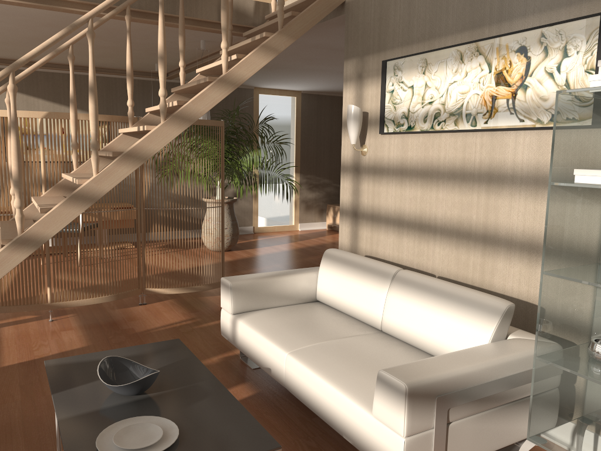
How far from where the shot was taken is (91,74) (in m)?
3.08

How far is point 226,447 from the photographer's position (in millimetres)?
1903

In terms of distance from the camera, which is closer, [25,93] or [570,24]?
[570,24]

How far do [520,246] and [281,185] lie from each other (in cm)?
649

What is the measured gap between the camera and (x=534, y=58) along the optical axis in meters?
2.53

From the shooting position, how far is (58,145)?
4014mm

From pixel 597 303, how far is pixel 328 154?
24.5ft

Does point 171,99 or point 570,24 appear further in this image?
point 171,99

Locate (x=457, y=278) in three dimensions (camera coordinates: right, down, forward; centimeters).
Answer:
(92, 31, 306)

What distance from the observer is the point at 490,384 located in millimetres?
2038

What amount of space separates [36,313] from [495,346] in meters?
3.71

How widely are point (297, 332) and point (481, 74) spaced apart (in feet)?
5.64

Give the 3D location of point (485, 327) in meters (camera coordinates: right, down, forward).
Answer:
(0.82, 0.45, 2.31)

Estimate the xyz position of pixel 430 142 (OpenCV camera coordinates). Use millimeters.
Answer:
(797, -505, 3189)

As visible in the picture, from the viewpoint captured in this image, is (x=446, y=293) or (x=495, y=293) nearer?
(x=446, y=293)

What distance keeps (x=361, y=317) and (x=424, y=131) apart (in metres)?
1.20

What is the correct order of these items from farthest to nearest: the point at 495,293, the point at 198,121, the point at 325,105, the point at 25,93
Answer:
the point at 325,105 > the point at 25,93 > the point at 198,121 > the point at 495,293

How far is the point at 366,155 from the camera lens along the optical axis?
3.75m

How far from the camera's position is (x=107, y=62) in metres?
6.76

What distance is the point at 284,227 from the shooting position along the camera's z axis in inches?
357

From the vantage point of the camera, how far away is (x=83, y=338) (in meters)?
3.80

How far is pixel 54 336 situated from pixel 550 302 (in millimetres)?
3363

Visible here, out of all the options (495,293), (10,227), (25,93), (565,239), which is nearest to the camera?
(565,239)
